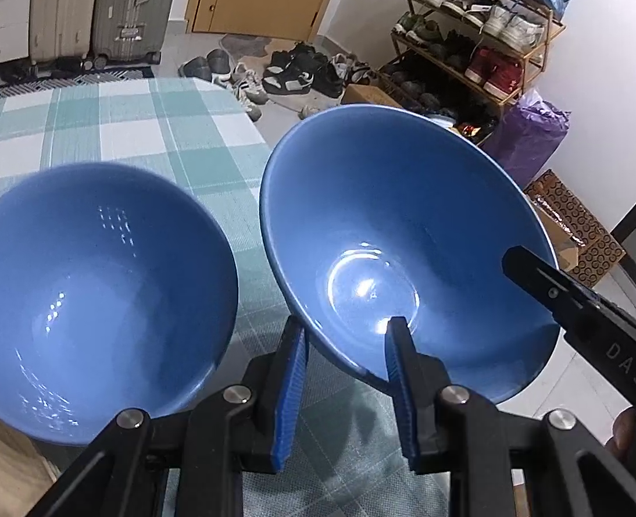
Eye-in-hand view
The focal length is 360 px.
Looking at this photo, what's the depth of the surface at (268,338)?

0.31 metres

For this image, determine the depth of the surface at (592,270).

1.47 metres

So how far away from us is the surface at (138,18) in this picture?

1.29 metres

Tell me if the surface at (609,156) is farther away than the surface at (573,182). Reply YES or NO.

NO

How far back from the lens is the surface at (595,152)?

1.39 metres

what depth is the surface at (349,34) at

2.45 metres

Measure the surface at (268,338) to the surface at (592,270), straight line.

1.88 metres

